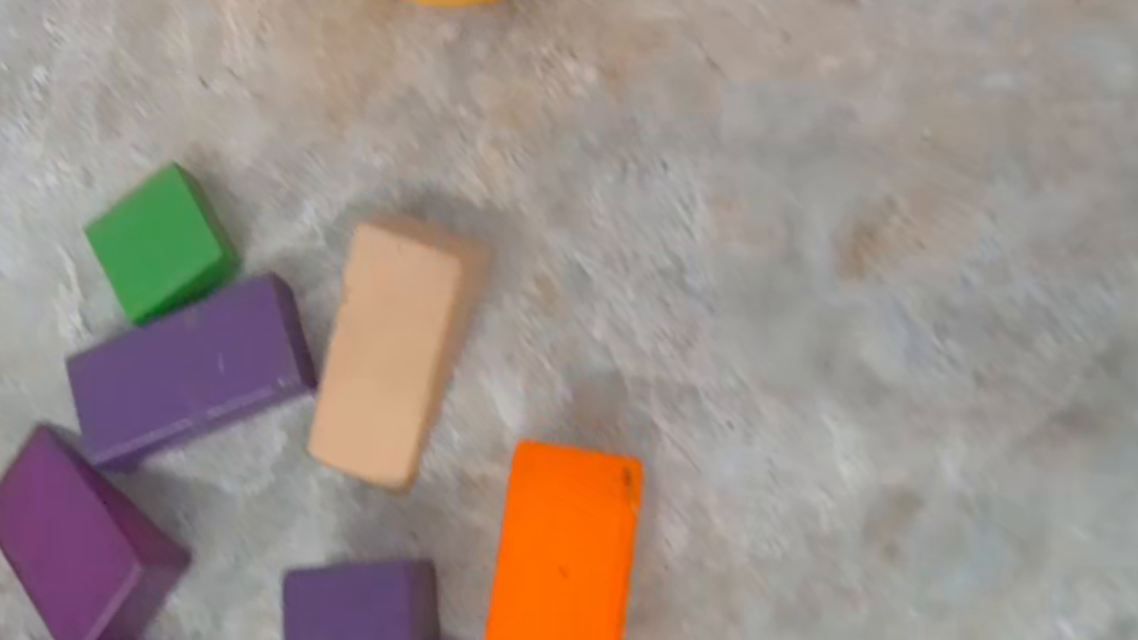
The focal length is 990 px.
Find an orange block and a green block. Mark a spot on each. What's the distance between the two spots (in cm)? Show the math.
Orange block: at (573, 491), depth ~ 21.5 cm
Green block: at (164, 253), depth ~ 25.5 cm
Offset in the image plane ~ 11.5 cm
Depth offset = 25.5 - 21.5 = 4.0 cm
Distance = sqrt(offset in the image plane**2 + depth offset**2) = sqrt(11.5**2 + 4.0**2) = 12.2 cm
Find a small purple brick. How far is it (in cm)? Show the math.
Location: (95, 564)
Edge pixels: (30, 595), (125, 494)
Size in the image = sqrt((125 - 30)**2 + (595 - 494)**2) = 139 px
Actual size ~ 3.3 cm
Distance = focal length * actual size / size in the image = 990 * 3.3 / 139 = 23.5 cm
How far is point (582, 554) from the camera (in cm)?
21.4
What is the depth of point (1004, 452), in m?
0.230
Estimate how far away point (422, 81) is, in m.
0.268
